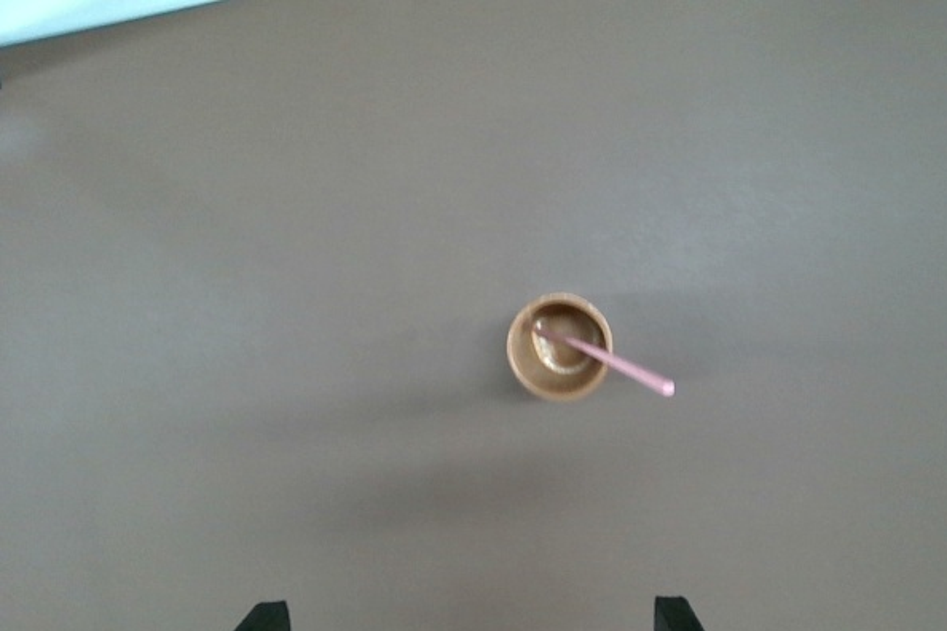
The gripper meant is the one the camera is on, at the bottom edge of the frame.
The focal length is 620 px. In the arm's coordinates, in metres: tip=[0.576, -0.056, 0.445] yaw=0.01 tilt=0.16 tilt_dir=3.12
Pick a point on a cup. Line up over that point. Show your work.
Cup: at (558, 373)
Going straight down, the gripper lands at: (570, 395)
Error right in the picture ≈ -0.009 m
Error up in the picture ≈ 0.024 m
Picture right, in the arm's axes = (cos(yaw), sin(yaw)) = (cos(0.01), sin(0.01)) = (1.000, 0.010)
Picture up, in the arm's axes = (-sin(yaw), cos(yaw)) = (-0.010, 1.000)
Move = error right * picture right + error up * picture up = -0.009 * (1.000, 0.010) + 0.024 * (-0.010, 1.000) = (-0.009, 0.024) m
Goal = tip + move = (0.576, -0.056) + (-0.009, 0.024) = (0.567, -0.032) m
Length of the move = sqrt((-0.009)^2 + 0.024^2) = 0.026 m
Lined up already (within 0.02 m)? 0.026 >= 0.02, so no
